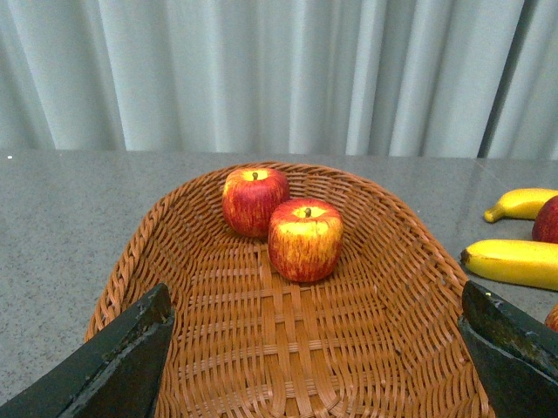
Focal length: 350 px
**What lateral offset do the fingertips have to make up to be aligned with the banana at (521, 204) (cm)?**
right by 29 centimeters

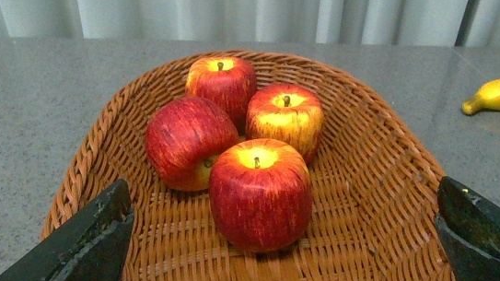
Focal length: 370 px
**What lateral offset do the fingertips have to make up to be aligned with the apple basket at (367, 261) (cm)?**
right by 7 centimeters

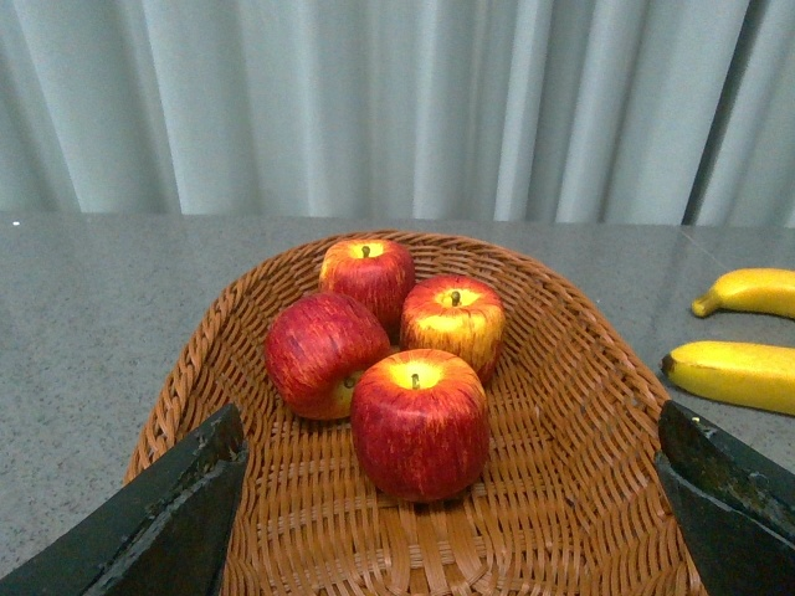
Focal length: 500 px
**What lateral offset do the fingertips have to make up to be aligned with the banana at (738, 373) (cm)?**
right by 21 centimeters

